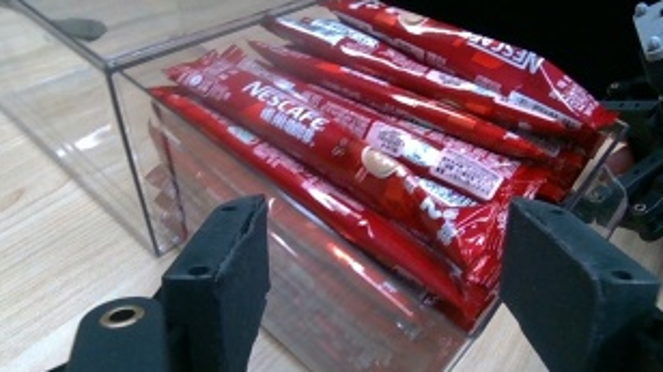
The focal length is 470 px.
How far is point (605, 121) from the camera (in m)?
0.19
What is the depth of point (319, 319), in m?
0.18
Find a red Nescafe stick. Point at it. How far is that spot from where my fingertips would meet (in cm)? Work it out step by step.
Where the fingertips would meet: pixel (380, 235), depth ≈ 11.4 cm
Red Nescafe stick: pixel (395, 102), depth ≈ 19.1 cm
Ahead = object depth − fingertip depth = 19.1 − 11.4 = 7.7 cm
Right of the fingertips ≈ 1.3 cm
Down from the fingertips ≈ -4.9 cm
Distance = √(ahead² + right² + down²) = √(7.7² + 1.3² + (-4.9)²) = 9.2 cm
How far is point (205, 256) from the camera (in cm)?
7.8
